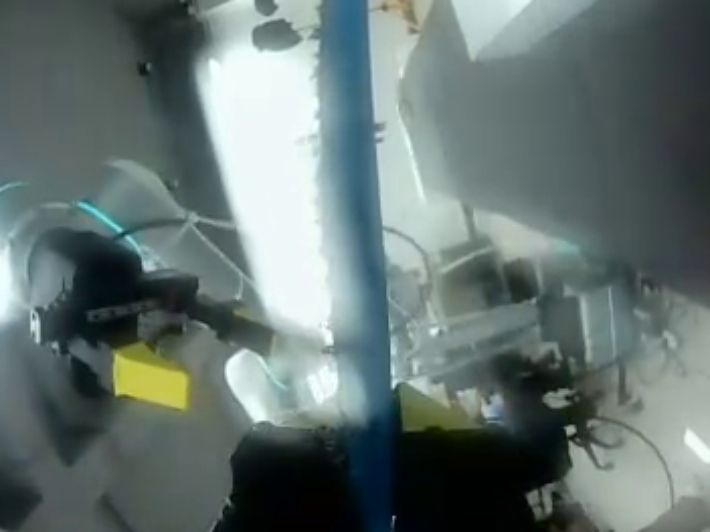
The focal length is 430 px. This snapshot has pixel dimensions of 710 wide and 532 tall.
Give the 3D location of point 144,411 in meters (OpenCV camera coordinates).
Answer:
(-1.393, 0.979, 2.470)

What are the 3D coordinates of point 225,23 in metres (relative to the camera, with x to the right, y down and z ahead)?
(-1.537, -2.727, 4.160)

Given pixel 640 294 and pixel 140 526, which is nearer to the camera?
pixel 640 294

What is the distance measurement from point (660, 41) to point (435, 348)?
1929 mm

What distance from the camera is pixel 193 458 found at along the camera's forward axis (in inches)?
129.82

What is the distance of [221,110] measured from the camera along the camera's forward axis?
171.56 inches

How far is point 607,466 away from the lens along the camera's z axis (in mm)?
2438

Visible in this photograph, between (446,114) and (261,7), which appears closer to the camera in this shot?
(446,114)

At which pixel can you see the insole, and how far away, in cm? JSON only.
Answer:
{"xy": [352, 225], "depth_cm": 7.1}

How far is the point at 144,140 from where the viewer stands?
371.7 cm

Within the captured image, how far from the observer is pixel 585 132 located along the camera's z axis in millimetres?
553

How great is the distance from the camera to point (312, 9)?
4.12m

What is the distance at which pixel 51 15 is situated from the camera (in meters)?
2.09

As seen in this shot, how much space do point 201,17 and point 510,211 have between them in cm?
464.0

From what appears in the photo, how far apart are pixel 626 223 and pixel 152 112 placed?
4.44 metres

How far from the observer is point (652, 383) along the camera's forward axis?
5.638 feet

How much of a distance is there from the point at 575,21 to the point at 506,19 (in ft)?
0.34

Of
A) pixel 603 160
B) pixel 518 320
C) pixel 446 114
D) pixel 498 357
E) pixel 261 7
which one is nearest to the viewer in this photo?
pixel 603 160
